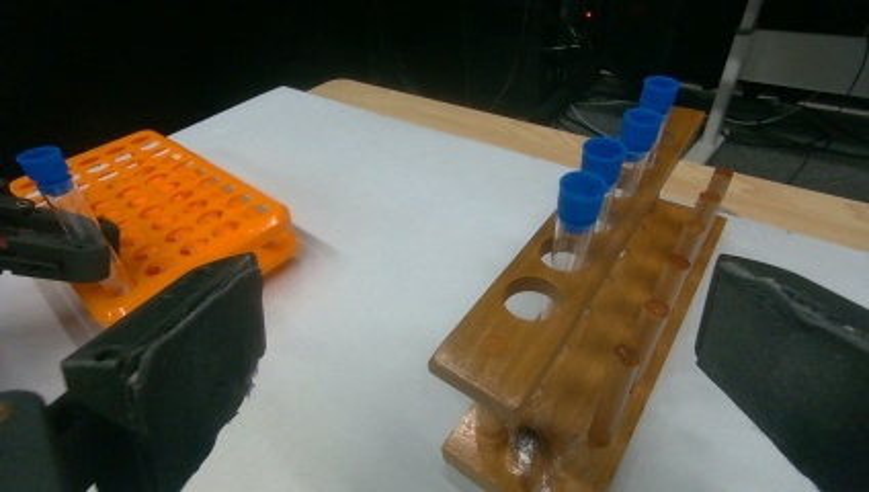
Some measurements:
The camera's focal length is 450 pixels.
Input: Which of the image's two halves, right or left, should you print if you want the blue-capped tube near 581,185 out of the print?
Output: left
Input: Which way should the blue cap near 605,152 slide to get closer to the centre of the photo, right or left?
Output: left
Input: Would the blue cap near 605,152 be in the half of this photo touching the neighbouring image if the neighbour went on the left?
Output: no
